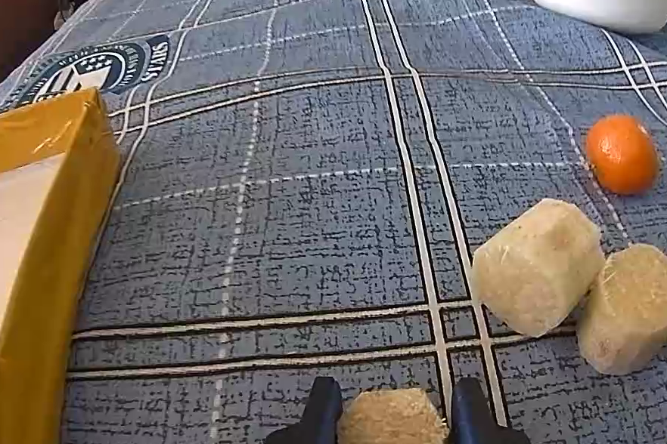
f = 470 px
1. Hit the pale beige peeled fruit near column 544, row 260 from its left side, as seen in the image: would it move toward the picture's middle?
no
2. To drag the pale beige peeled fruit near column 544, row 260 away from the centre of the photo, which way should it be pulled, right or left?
right
